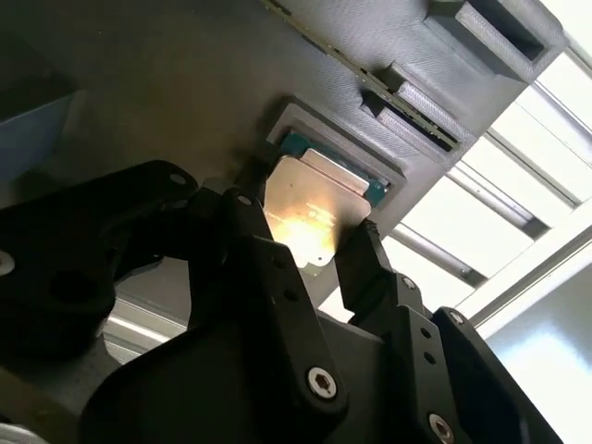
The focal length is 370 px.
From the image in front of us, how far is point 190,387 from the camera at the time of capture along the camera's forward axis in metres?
0.061

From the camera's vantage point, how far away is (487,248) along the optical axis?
0.190 meters

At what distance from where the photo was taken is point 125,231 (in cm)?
9.3

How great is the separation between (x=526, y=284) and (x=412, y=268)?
6.7 cm

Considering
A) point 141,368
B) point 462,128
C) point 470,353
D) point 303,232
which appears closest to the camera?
point 141,368

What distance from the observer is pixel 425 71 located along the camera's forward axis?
0.137m

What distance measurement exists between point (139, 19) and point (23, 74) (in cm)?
5.1

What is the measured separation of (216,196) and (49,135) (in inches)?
2.90

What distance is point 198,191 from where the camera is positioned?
4.61 inches

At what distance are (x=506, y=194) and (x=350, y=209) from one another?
8.3cm

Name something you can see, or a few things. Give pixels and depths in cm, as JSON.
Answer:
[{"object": "cpu", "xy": [319, 198], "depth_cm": 14.5}]

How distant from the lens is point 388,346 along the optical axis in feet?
0.301

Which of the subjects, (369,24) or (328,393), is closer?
(328,393)

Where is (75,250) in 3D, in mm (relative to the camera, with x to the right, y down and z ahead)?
(-42, 5, 69)

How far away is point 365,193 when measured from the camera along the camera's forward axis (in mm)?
145

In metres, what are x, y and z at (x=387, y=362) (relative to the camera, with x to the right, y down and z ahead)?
(0.022, 0.033, 0.087)

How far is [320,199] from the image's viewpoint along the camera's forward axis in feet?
0.476

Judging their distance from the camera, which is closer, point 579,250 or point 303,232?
point 303,232
